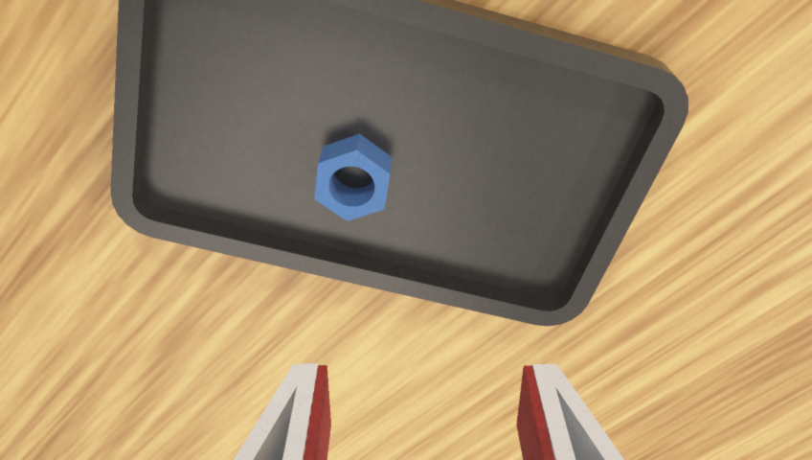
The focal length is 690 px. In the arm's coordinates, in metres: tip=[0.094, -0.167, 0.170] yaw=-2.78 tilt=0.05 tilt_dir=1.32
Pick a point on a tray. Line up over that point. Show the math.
Tray: pixel (431, 89)
Spot straight below the gripper: (425, 71)
Gap right in the image ≈ 0.002 m
Gap up in the image ≈ -0.006 m
Image right, in the arm's axes = (cos(yaw), sin(yaw)) = (cos(-2.78), sin(-2.78)) = (-0.935, -0.354)
Image up, in the arm's axes = (-sin(yaw), cos(yaw)) = (0.354, -0.935)
Move = gap right * image right + gap up * image up = 0.002 * (-0.935, -0.354) + (-0.006) * (0.354, -0.935) = (-0.004, 0.005) m
Target = tip + move = (0.094, -0.167) + (-0.004, 0.005) = (0.090, -0.162) m
Distance to move = sqrt((-0.004)^2 + 0.005^2) = 0.006 m
Lined up before the move (within 0.02 m)? 0.006 < 0.02, so yes
